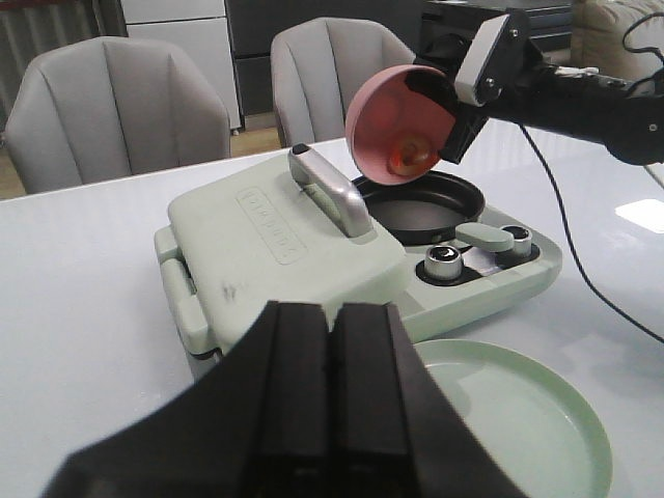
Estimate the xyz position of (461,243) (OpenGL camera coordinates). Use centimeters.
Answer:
(13.1, -1.6, -52.1)

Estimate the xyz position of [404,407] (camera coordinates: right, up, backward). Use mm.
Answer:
(11, -27, -79)

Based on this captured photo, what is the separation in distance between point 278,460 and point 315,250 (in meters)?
0.355

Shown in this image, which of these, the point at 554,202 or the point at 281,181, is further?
the point at 554,202

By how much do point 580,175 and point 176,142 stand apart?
0.917m

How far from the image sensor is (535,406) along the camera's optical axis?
0.407 metres

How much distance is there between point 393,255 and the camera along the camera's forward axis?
40.3cm

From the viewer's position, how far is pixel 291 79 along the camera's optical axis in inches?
52.41

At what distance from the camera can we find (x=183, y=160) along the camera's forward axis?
1287mm

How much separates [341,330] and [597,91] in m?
0.389

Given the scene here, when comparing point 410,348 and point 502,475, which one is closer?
point 502,475

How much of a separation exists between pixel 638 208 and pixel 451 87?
0.381 meters

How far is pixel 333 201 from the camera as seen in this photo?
0.432 m

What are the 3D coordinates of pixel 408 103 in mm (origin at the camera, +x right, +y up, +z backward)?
(81, 134, -552)

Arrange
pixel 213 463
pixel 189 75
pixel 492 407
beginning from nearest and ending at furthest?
pixel 213 463 → pixel 492 407 → pixel 189 75

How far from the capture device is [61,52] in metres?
1.185

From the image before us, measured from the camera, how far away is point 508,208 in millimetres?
719

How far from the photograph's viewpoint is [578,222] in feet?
2.214

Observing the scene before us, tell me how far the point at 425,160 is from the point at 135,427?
1.762 feet

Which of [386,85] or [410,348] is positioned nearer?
[410,348]

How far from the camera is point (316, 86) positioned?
1.409 m

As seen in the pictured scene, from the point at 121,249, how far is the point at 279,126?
2.349 ft

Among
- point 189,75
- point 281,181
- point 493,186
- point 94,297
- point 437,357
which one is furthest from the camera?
point 189,75
